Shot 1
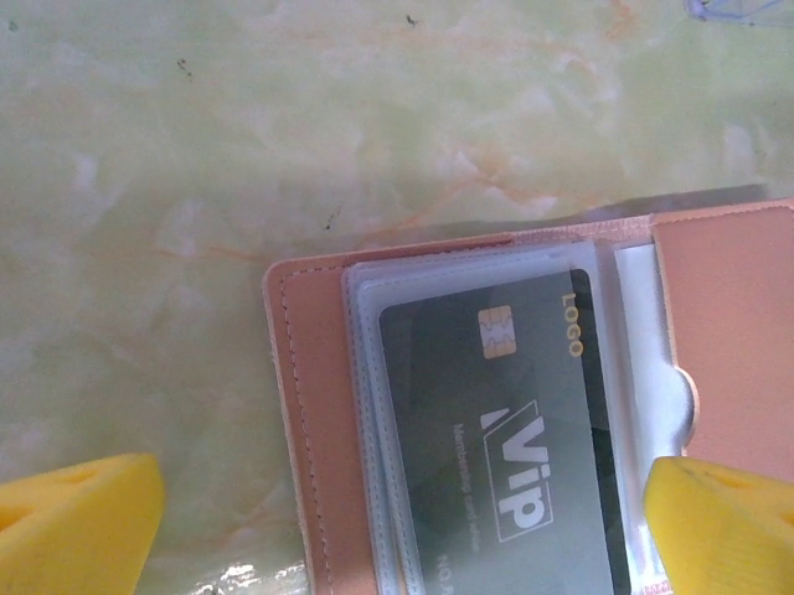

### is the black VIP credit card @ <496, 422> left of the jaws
no

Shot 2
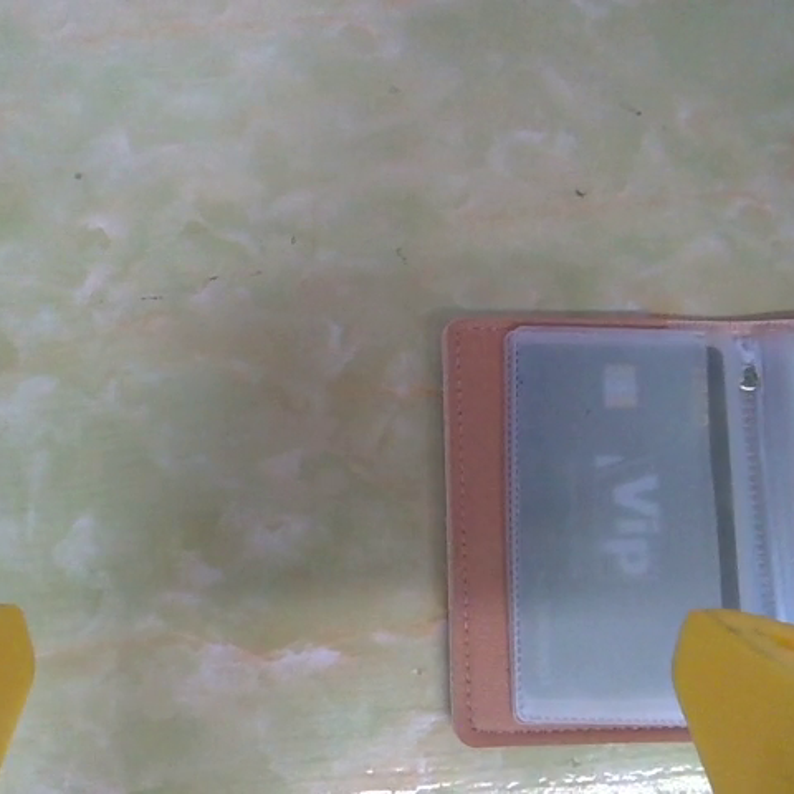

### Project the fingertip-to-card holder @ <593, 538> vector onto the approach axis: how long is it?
Approx. 6.0 centimeters.

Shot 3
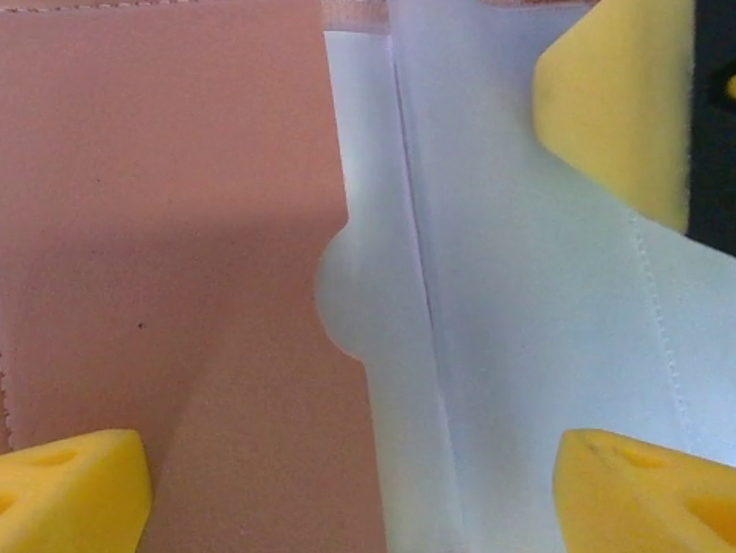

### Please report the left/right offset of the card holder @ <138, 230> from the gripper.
For the card holder @ <138, 230>: 3.4 centimeters left.

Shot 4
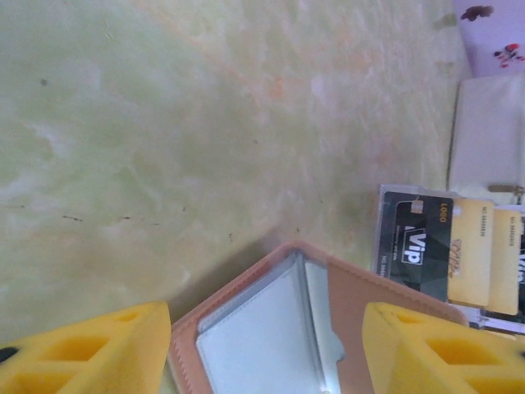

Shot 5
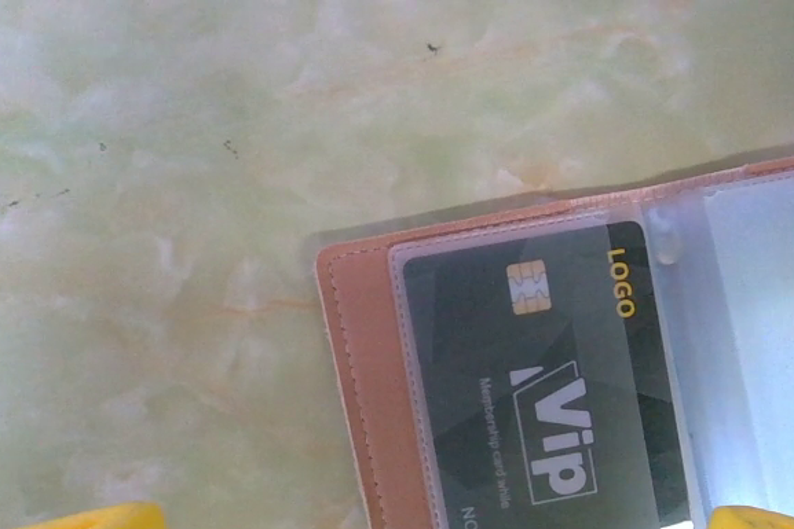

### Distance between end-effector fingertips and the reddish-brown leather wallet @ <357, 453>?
approx 3.5 centimeters

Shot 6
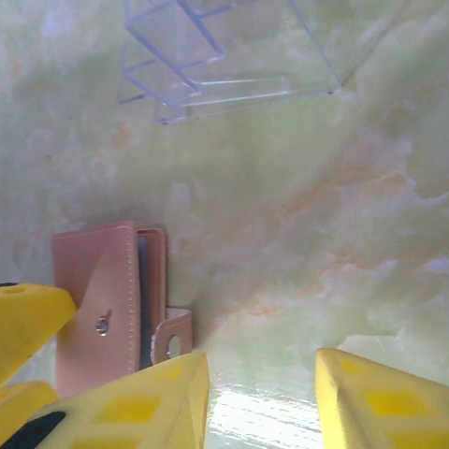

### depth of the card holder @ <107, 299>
About 18.7 centimeters from the camera.

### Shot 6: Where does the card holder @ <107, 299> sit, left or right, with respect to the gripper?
I'm going with left.

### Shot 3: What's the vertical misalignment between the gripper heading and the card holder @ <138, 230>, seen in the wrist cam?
2.3 centimeters up.

